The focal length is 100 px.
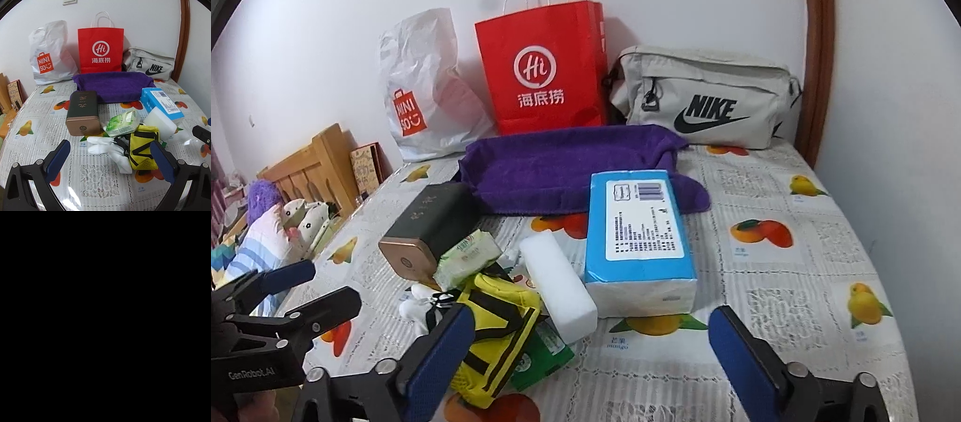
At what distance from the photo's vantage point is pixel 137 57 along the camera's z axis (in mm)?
494

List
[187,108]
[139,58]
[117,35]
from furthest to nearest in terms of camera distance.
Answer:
[139,58] → [117,35] → [187,108]

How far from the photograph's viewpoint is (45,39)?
31.3 cm

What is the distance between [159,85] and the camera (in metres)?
0.50

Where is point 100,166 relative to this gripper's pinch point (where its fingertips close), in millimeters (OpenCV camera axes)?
(-18, 88, 60)

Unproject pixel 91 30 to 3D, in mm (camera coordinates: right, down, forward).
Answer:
(-71, -368, 380)

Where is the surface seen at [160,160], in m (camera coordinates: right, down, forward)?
(0.051, 0.051, 0.073)

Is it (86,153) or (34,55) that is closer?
(86,153)

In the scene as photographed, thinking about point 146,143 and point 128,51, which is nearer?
point 146,143

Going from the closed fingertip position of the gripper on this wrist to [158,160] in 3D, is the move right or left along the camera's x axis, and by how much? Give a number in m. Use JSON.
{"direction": "right", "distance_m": 0.046}

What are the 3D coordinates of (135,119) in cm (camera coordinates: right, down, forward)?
(6.2, 2.9, 19.7)

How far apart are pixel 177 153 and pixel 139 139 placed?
13.3 centimetres

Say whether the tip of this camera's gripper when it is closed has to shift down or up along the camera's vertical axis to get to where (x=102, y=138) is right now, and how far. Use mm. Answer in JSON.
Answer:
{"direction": "down", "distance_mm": 31}

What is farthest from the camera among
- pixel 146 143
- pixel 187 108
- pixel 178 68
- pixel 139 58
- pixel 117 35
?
pixel 178 68

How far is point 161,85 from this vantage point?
0.50m

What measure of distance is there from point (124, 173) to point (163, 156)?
135 millimetres

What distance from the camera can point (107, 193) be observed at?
0.14 meters

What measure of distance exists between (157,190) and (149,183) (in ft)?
0.09

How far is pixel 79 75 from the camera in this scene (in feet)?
1.50

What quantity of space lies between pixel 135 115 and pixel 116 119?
1.86 inches

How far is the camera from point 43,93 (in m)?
0.41

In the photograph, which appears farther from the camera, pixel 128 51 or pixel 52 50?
pixel 128 51

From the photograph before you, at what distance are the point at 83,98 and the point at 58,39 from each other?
0.32m

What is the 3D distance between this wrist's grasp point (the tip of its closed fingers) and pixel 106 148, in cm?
8.1

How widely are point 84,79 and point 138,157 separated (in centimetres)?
41.2

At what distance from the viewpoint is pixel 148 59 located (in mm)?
482

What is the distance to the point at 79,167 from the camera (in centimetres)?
18.3
